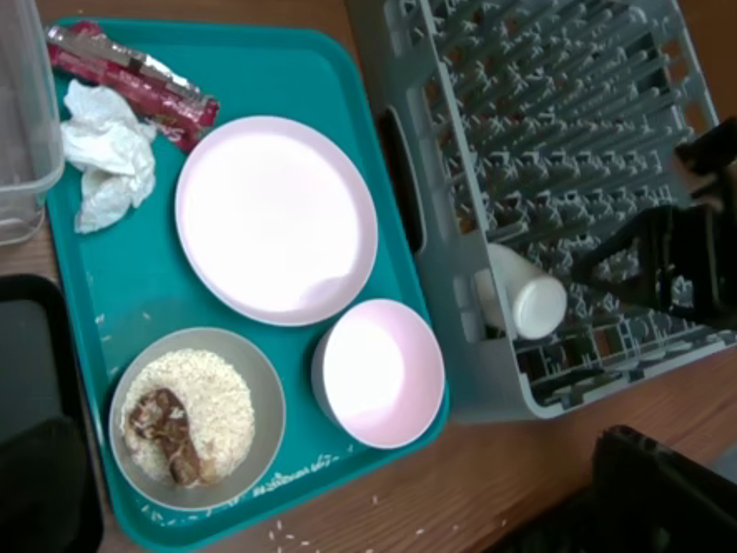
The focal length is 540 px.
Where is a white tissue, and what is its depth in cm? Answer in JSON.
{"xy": [108, 139], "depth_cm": 39.4}
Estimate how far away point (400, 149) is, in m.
0.545
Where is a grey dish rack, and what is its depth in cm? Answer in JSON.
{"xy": [533, 72], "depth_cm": 65.9}
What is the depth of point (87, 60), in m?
0.405
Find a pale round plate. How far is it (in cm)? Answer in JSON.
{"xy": [275, 200], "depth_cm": 48.5}
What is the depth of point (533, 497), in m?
0.549
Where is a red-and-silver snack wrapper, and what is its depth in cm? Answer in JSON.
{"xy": [163, 97], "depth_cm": 42.5}
